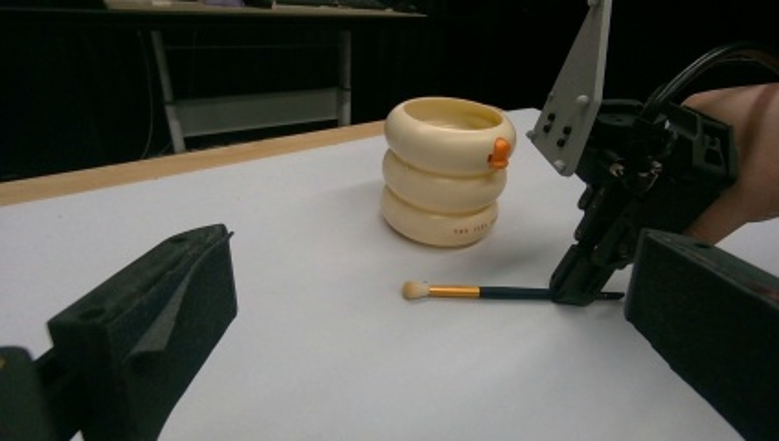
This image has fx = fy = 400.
[INFO] gripper opening for the cream ribbed holder: 10cm
[INFO] the small orange knob depth value: 28cm
